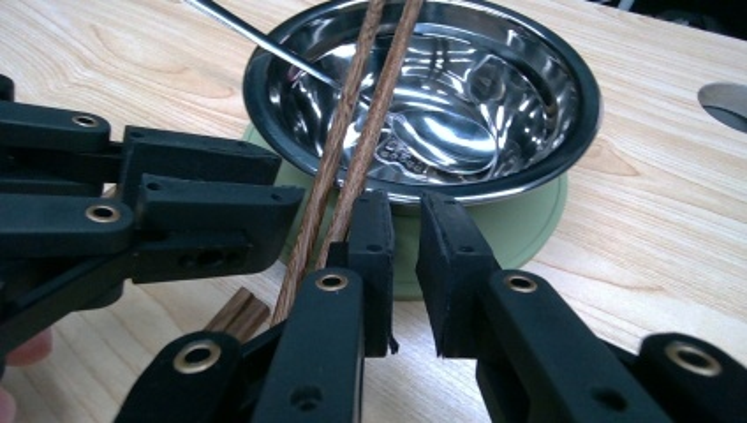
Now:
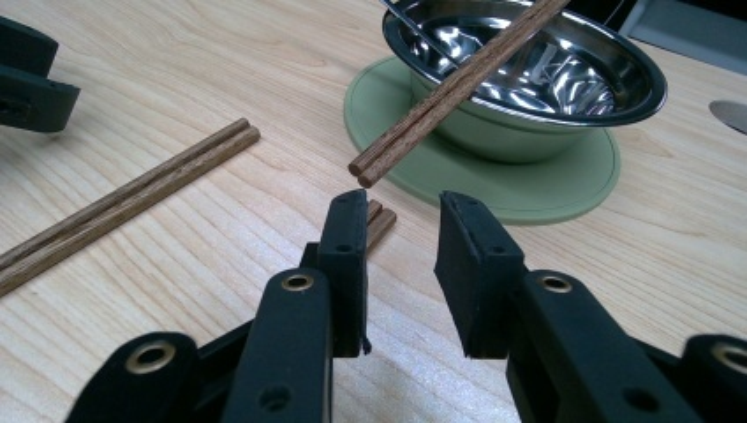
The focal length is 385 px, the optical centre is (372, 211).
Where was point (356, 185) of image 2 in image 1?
hidden
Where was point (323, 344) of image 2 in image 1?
on the gripper
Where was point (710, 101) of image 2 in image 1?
[701, 86]
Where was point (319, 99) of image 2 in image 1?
hidden
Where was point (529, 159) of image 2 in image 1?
hidden
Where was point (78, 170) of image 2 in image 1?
out of view
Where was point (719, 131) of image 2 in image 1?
[706, 129]
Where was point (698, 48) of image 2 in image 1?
out of view
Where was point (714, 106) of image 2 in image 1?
[706, 91]
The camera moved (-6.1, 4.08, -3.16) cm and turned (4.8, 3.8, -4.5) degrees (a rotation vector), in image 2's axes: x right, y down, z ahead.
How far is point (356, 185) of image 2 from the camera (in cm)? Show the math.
Match in image 1: hidden, so can't triangulate
Estimated depth ≈ 18.3 cm
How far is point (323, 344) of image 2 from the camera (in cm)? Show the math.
Match in image 1: it moves with the camera, so can't triangulate
Estimated depth ≈ 5.4 cm
